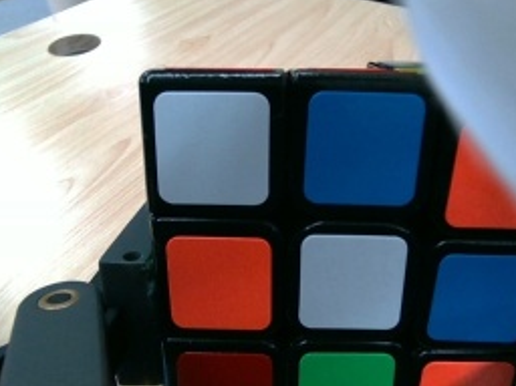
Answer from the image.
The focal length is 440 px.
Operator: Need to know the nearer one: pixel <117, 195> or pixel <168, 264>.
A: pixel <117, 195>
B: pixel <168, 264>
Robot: B
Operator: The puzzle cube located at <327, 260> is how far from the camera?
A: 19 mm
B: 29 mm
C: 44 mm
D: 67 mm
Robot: D
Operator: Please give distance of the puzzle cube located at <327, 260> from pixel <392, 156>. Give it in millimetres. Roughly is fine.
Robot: 19 mm.
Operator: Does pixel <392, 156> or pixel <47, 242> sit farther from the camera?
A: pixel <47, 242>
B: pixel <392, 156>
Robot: A
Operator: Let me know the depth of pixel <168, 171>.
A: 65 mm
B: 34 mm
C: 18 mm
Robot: A
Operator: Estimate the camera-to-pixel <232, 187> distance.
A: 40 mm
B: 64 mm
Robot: B
